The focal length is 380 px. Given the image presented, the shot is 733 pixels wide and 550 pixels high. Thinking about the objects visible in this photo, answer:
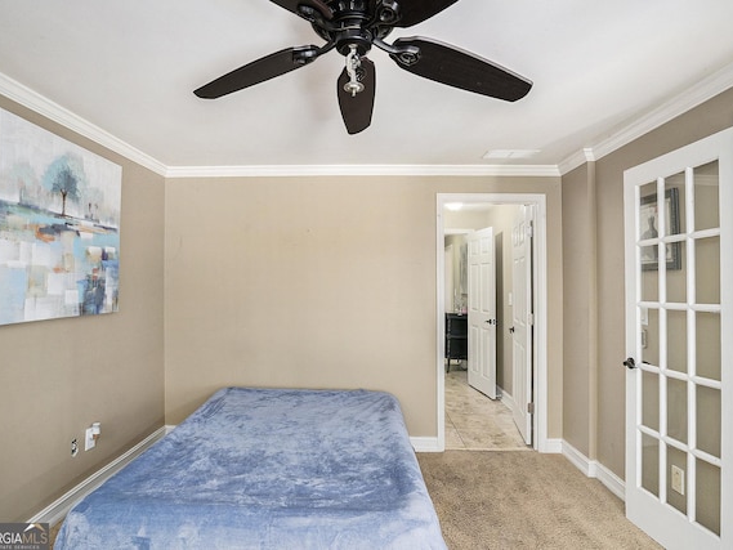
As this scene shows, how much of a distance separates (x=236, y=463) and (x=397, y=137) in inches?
86.2

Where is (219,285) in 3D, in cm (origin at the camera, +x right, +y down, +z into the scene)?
(-129, 9, 339)

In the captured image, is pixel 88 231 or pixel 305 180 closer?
pixel 88 231

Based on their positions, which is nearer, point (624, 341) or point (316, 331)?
point (624, 341)

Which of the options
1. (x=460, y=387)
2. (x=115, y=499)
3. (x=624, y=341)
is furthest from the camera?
(x=460, y=387)

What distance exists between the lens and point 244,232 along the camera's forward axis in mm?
3386

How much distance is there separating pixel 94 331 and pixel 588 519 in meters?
3.35

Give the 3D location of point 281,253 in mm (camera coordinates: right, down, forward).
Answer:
(-743, -192, 3364)

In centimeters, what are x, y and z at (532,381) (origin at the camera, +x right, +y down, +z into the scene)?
(145, 93, 325)

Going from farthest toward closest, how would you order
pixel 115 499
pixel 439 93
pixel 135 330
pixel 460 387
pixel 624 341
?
pixel 460 387 > pixel 135 330 > pixel 624 341 > pixel 439 93 > pixel 115 499

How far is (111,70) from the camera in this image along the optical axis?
183 cm

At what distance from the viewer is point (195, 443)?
2118mm

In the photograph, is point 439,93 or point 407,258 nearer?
point 439,93

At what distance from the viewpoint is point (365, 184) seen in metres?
3.32

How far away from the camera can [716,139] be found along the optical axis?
5.74ft

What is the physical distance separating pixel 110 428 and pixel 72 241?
4.35 feet

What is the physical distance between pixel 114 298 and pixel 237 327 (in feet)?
3.15

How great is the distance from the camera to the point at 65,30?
1.55m

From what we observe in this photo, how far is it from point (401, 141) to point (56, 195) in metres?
2.12

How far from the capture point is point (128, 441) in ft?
9.54

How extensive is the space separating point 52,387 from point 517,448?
336cm

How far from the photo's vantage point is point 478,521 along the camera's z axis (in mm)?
2242

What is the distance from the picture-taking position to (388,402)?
2814 mm
